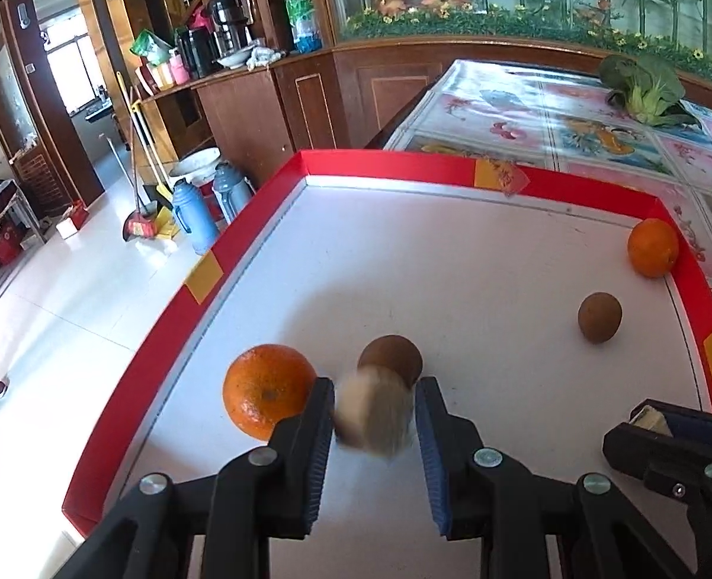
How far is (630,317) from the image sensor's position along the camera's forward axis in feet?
0.487

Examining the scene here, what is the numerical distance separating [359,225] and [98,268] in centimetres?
220.7

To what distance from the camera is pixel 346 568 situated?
9.6 centimetres

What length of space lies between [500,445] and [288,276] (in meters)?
0.137

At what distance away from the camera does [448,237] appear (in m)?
0.205

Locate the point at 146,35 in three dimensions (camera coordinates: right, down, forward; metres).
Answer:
(-1.017, -1.210, 1.207)

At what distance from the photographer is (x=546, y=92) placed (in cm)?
42.6

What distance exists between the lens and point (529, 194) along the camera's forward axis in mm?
219

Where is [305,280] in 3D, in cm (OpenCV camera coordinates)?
(-2.7, -0.5, 19.5)

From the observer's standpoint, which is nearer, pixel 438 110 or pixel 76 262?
pixel 438 110

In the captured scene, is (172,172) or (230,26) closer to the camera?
(230,26)

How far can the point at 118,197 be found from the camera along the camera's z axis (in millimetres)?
2537

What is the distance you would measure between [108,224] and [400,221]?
2.755 metres

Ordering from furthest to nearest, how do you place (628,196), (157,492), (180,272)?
(180,272) → (628,196) → (157,492)

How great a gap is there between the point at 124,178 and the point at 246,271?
360.5 cm

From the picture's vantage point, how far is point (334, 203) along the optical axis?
244 mm

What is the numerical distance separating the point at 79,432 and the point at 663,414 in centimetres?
158.9

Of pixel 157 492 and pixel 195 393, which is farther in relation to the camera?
pixel 195 393

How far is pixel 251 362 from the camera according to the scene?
120mm

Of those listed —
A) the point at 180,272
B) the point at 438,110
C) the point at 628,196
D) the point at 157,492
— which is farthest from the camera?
the point at 180,272

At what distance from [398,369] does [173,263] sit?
5.821 feet

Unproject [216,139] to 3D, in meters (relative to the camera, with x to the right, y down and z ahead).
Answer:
(-0.651, -0.693, 1.504)

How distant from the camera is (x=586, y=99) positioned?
0.401 metres
